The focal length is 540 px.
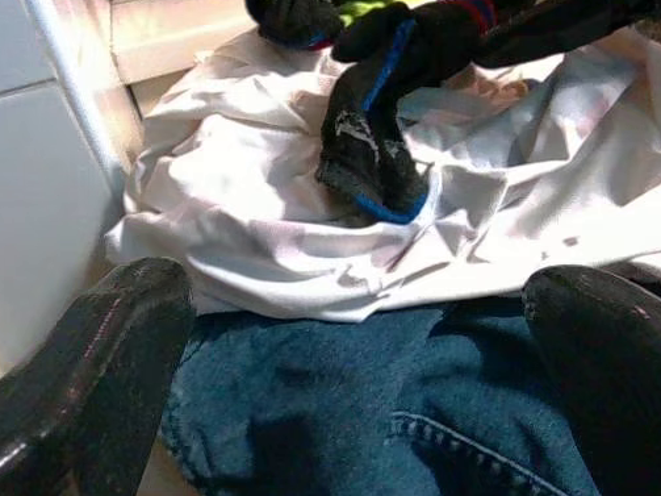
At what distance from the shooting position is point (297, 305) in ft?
0.747

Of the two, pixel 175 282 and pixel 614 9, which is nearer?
pixel 175 282

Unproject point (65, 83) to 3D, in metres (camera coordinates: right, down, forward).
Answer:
(-0.148, -0.091, 0.288)

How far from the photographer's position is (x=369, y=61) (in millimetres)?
257

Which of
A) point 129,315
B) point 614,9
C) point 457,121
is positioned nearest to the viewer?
point 129,315

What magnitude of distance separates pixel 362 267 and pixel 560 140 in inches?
4.46

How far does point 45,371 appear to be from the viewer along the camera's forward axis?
62mm

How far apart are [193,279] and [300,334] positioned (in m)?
0.060

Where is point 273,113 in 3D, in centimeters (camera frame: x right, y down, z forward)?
(-3.1, -7.2, 28.6)

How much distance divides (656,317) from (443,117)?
0.234 meters

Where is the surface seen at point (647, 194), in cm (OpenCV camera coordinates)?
(13.8, -2.4, 23.4)

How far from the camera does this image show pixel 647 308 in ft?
0.253

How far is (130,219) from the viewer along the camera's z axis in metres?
0.273

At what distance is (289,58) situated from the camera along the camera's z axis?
1.079 ft

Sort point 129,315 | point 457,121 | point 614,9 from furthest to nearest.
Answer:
point 457,121, point 614,9, point 129,315

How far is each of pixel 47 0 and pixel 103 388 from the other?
280 mm

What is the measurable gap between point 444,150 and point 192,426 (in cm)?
18.3

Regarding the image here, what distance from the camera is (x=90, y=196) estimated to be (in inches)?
13.00

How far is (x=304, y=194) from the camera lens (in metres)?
0.260

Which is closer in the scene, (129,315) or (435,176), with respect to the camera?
(129,315)

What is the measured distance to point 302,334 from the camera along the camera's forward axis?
22.6 cm

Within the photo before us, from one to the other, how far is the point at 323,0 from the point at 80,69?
0.149 m
